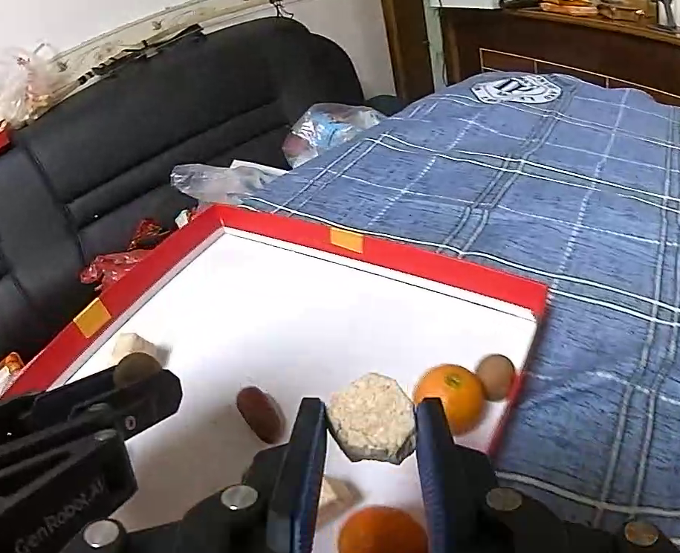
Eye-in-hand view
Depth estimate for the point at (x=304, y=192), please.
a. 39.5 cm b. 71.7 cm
a
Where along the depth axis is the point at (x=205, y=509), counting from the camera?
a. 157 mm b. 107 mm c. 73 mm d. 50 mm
c
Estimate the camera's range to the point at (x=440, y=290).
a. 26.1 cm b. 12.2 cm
a
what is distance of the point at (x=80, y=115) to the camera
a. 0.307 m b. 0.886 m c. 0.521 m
b
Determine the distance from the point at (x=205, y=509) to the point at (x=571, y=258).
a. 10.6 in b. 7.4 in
a
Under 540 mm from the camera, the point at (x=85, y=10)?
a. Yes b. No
b
